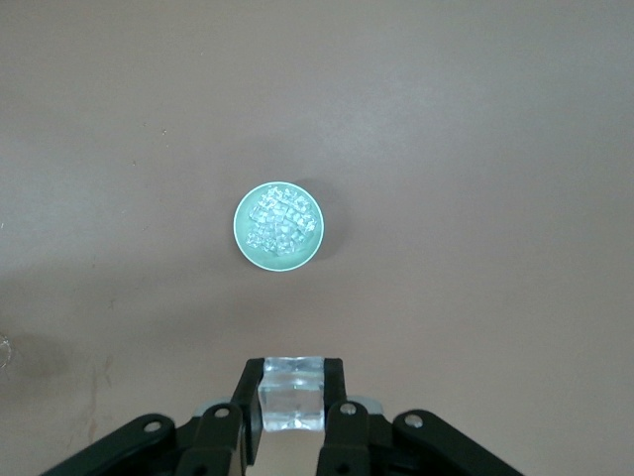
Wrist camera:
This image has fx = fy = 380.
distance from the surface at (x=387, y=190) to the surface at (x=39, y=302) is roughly 24.2 inches
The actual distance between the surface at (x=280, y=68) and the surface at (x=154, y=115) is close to 8.3 inches.
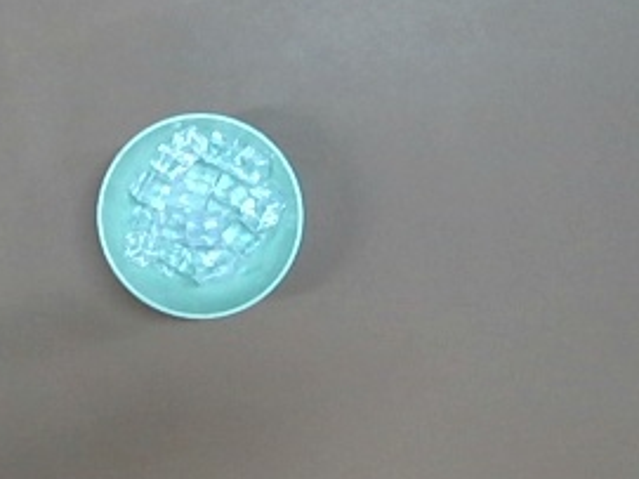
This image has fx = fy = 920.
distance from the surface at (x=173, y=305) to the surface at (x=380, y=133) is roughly 7.4 inches
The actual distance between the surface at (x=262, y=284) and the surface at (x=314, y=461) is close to 5.9 inches.
